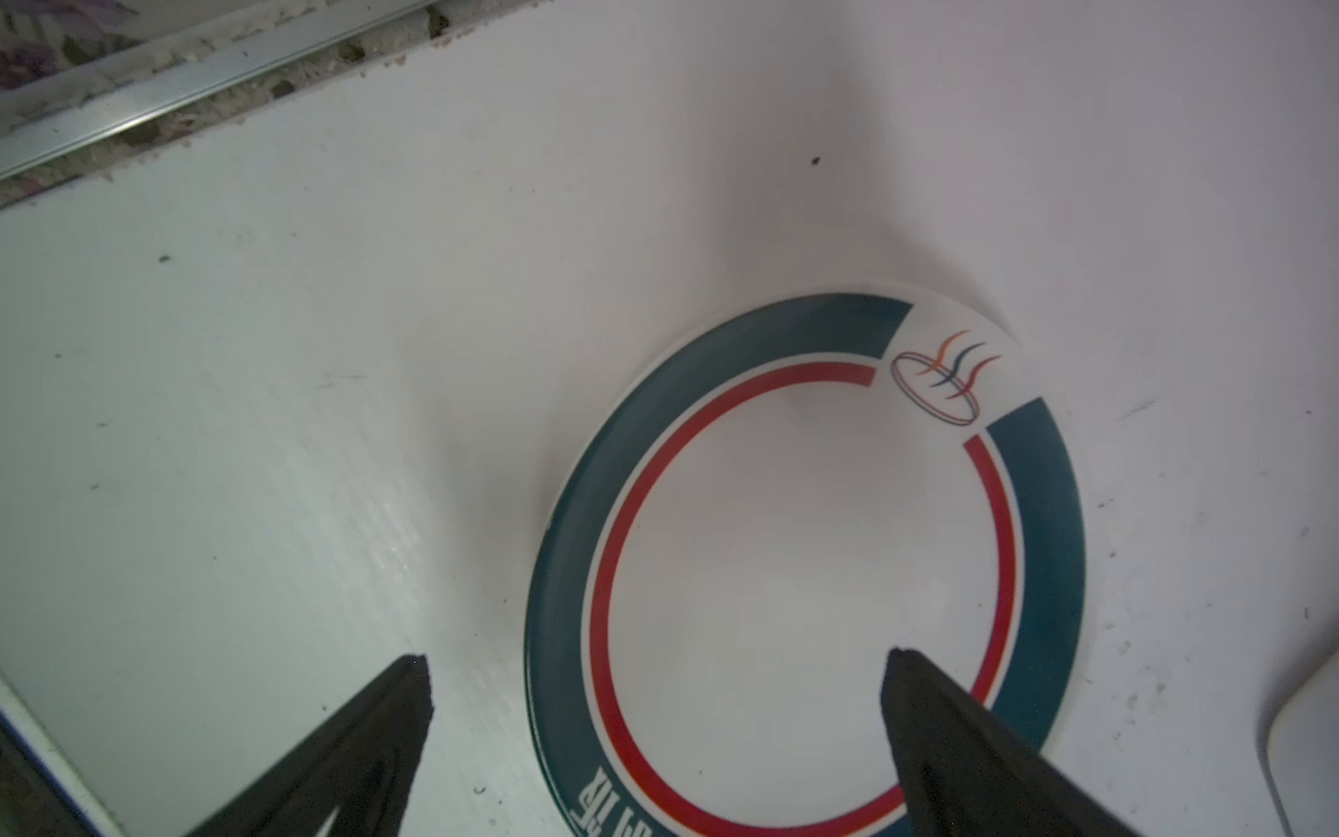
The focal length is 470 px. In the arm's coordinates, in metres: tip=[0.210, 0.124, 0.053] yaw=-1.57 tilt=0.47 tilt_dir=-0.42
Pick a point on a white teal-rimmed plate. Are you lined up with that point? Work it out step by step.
White teal-rimmed plate: pixel (820, 498)
Where the gripper would land: (635, 599)
Error right in the image: about 0.056 m
Error up in the image: about 0.025 m
Image right, in the arm's axes = (cos(yaw), sin(yaw)) = (cos(-1.57), sin(-1.57)) = (0.001, -1.000)
Image up, in the arm's axes = (-sin(yaw), cos(yaw)) = (1.000, 0.001)
Move = error right * image right + error up * image up = 0.056 * (0.001, -1.000) + 0.025 * (1.000, 0.001) = (0.025, -0.056) m
Target = tip + move = (0.210, 0.124) + (0.025, -0.056) = (0.235, 0.068) m
Length of the move = sqrt(0.025^2 + (-0.056)^2) = 0.061 m
Lined up (within 0.02 m)? 0.061 >= 0.02, so no
